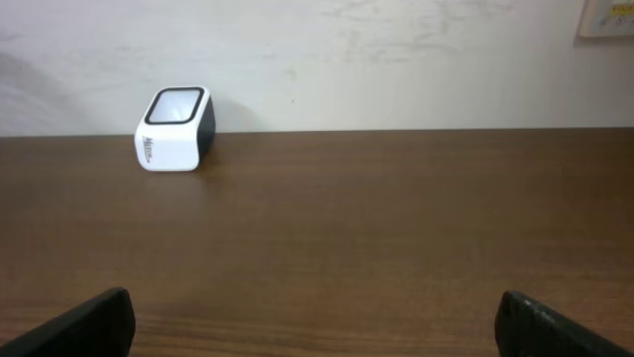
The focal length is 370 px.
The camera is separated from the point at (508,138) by 0.573 m.
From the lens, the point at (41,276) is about 0.356 m away.
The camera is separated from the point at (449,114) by 0.595 m.
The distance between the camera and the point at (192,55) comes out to 0.584 m.
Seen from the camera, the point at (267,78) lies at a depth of 0.593 m.
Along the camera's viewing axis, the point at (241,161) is 0.546 m out.
